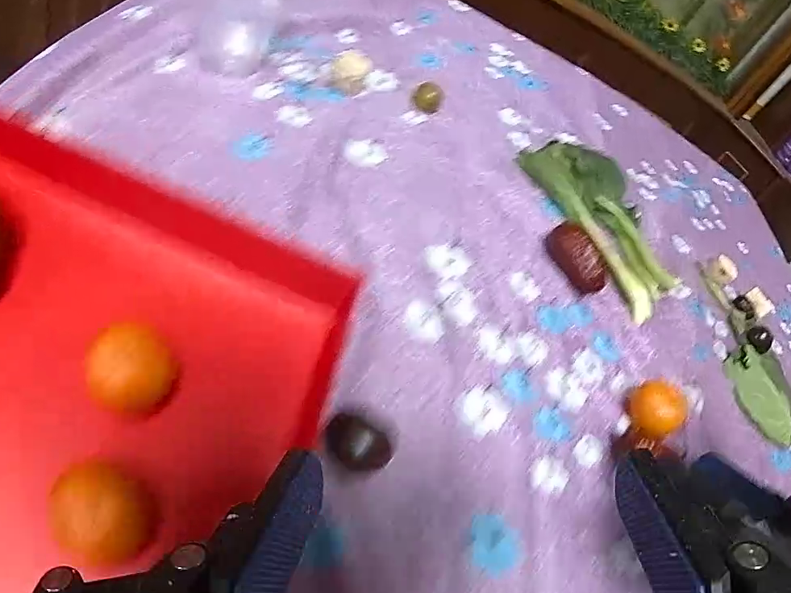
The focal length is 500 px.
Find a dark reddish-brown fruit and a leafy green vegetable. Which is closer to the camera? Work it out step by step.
Dark reddish-brown fruit: at (568, 243), depth ~ 32.3 cm
Leafy green vegetable: at (585, 185), depth ~ 38.2 cm
Comparison: 32.3 < 38.2
Closer: dark reddish-brown fruit
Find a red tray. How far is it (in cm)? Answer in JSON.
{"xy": [250, 313], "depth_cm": 20.4}
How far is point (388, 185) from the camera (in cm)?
29.9
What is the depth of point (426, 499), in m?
0.20
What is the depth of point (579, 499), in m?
0.24
